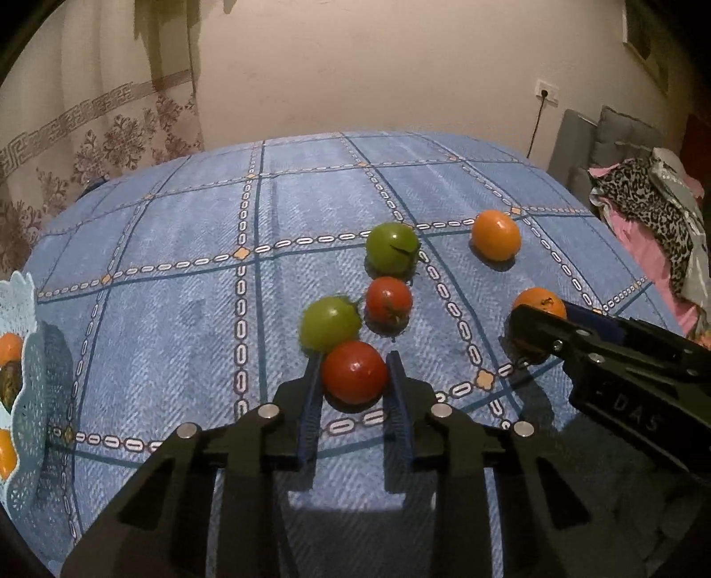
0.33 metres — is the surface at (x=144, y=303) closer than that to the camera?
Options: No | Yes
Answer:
Yes
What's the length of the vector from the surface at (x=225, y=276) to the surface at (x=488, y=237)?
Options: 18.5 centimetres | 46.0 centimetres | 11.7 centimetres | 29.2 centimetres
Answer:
18.5 centimetres
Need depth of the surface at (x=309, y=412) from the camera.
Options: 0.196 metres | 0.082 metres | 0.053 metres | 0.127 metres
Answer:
0.082 metres
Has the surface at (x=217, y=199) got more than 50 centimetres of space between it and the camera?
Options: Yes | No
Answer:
No
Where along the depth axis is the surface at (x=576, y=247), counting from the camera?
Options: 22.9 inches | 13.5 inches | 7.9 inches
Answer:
7.9 inches
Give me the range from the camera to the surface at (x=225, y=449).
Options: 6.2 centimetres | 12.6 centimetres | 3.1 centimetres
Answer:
6.2 centimetres
